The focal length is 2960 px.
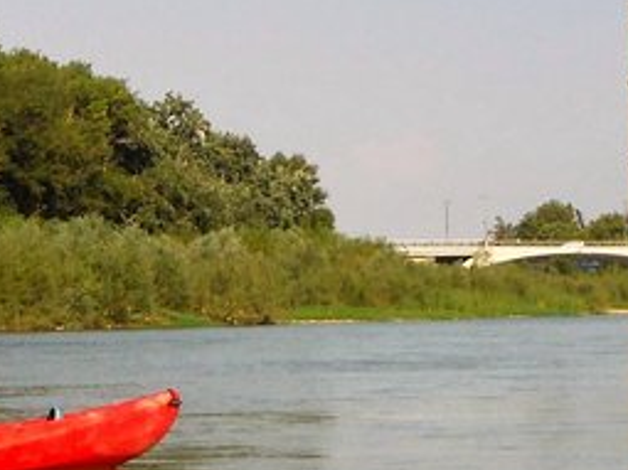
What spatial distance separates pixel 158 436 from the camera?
26.2 metres

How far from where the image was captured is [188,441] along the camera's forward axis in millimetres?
32774

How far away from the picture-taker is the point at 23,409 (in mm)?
39234

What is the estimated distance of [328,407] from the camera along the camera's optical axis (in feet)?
135

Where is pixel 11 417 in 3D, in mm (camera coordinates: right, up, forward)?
(-3818, -2299, 37233)

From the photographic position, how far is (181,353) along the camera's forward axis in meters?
65.4

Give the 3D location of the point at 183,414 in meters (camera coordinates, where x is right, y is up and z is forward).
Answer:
(-1.71, -2.35, 38.71)

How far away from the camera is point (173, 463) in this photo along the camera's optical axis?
28.8m

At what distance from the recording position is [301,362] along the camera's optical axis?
2344 inches

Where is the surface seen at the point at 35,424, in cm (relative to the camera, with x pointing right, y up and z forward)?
(-240, -164, 2548)

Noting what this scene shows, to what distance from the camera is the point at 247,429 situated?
117 ft

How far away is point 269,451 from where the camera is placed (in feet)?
103

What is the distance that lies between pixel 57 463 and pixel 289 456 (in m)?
5.09
